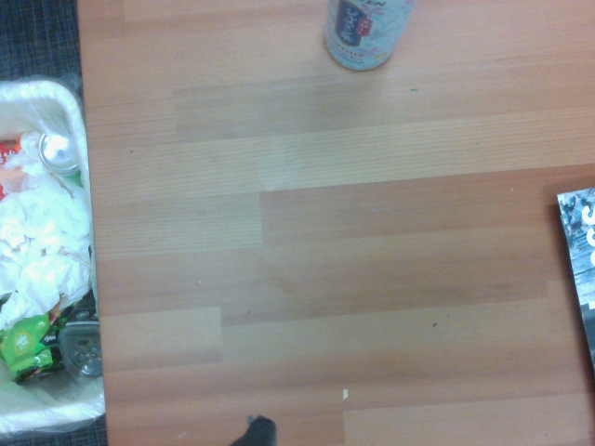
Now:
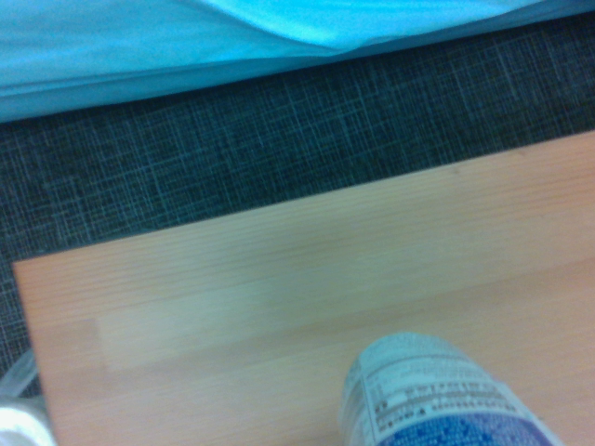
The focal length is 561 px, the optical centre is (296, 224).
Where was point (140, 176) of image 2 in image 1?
hidden
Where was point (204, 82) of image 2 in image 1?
out of view
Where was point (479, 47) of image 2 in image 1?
out of view
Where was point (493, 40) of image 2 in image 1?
out of view
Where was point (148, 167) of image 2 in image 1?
hidden
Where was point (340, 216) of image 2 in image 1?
out of view
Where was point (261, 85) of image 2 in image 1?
out of view
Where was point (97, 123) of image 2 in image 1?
out of view
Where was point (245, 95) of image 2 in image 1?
out of view
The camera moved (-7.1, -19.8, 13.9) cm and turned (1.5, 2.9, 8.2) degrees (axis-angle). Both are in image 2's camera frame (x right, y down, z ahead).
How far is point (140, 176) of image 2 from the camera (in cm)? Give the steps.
In image 1: hidden, so can't triangulate
Estimated depth ≈ 82.5 cm
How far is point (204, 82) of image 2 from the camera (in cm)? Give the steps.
In image 1: out of view, so can't triangulate
Estimated depth ≈ 69.7 cm
